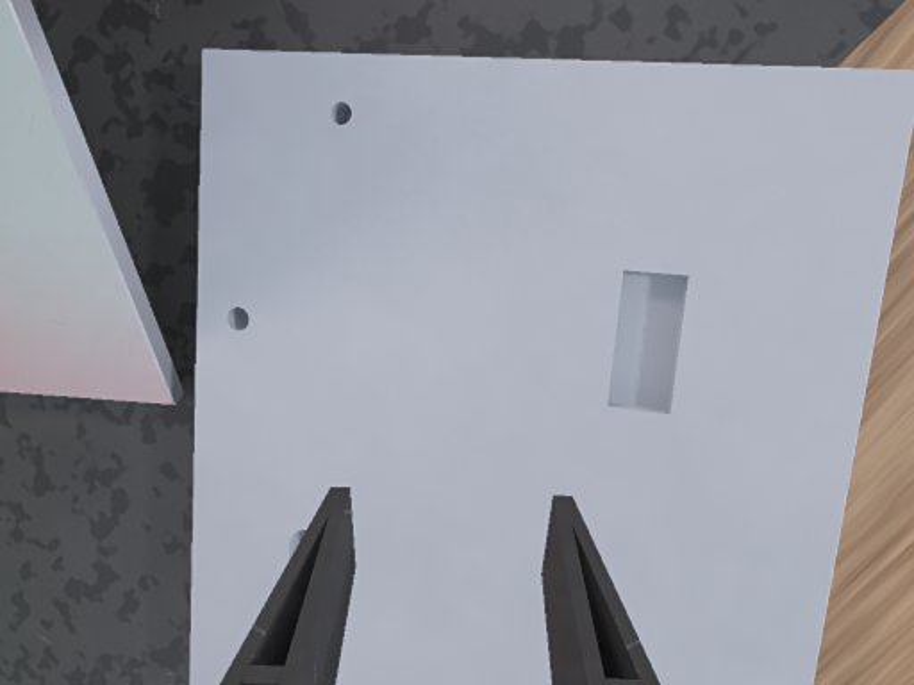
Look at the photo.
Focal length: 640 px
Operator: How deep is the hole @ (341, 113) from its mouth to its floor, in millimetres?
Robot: around 10 millimetres
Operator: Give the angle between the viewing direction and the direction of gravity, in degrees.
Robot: around 13°
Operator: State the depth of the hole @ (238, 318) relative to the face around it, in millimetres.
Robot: around 8 millimetres
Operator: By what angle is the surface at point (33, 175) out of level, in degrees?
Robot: around 27°
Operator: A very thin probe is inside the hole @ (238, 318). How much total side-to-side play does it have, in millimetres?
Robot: around 6 millimetres
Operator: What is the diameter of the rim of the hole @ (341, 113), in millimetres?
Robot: around 5 millimetres
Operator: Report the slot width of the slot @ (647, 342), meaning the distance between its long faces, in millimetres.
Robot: around 14 millimetres
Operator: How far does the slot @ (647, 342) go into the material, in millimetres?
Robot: around 5 millimetres
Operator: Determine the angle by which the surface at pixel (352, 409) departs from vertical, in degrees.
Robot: around 90°
